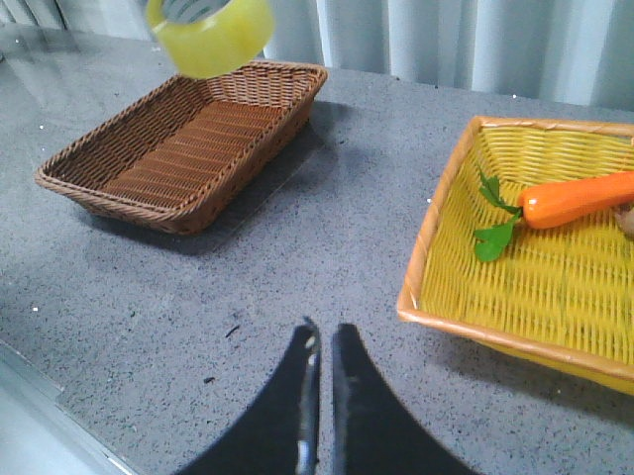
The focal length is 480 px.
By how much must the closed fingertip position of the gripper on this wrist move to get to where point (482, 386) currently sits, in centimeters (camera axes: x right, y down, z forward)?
(12.0, 8.7, 24.6)

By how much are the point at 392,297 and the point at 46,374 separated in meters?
0.316

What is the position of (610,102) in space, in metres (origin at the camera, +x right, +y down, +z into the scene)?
(0.374, -0.161, 0.632)

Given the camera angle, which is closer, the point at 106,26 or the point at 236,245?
the point at 236,245

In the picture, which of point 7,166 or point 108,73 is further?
point 108,73

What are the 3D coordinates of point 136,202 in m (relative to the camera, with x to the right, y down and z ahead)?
(-0.189, -0.025, 0.499)

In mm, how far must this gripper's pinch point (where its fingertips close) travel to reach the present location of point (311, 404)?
37

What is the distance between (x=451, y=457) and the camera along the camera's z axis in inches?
2.59

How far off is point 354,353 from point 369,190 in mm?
475

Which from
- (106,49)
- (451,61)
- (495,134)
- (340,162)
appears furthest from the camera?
(106,49)

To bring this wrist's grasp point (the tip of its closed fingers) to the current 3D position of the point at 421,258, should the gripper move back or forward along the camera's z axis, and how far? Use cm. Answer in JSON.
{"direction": "forward", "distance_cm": 26.6}

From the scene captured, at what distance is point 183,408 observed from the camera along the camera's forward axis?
388 millimetres

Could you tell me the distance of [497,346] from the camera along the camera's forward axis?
321mm

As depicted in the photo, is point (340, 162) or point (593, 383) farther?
point (340, 162)

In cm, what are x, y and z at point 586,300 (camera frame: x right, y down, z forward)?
(21.8, 6.0, 40.1)

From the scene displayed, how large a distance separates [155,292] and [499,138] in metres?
0.391

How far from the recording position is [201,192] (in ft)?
1.618

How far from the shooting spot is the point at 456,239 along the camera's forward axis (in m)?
0.435

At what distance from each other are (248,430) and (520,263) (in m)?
0.410

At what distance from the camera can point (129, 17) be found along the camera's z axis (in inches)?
42.02

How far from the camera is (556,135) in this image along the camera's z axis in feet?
1.607

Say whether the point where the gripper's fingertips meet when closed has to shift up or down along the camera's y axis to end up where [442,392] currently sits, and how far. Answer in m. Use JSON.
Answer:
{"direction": "down", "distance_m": 0.092}

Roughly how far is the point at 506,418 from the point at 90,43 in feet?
3.870

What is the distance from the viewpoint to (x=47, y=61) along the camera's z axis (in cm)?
109.5

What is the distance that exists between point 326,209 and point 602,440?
0.331 meters

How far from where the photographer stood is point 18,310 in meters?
0.502

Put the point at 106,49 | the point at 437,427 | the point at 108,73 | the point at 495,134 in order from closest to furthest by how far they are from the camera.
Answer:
the point at 437,427 < the point at 495,134 < the point at 108,73 < the point at 106,49
